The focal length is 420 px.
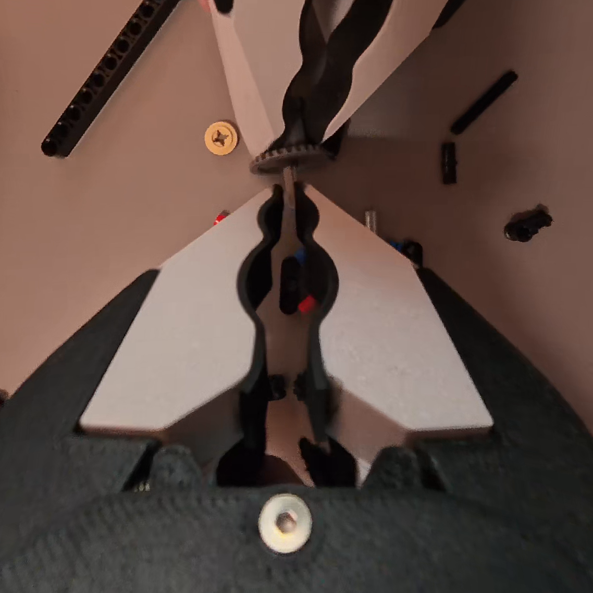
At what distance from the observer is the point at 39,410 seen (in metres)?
0.069

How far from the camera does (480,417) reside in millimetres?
69

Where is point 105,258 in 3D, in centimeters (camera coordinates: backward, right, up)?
(-17.1, -7.9, 1.7)

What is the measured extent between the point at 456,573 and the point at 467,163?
0.487ft

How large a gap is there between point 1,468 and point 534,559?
0.224 ft

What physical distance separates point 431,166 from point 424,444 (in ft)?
0.416

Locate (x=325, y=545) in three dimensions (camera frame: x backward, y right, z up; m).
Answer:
(-0.052, 0.003, -0.027)

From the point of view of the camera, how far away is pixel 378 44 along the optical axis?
0.110m

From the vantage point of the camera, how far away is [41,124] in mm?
158

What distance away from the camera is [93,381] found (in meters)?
0.072

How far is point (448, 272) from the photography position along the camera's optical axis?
173 millimetres

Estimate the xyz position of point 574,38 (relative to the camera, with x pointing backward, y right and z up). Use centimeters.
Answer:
(-15.1, 10.8, 10.1)

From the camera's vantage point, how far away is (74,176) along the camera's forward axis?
0.536ft

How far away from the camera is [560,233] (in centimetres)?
16.9

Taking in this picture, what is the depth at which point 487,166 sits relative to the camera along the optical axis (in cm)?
16.3
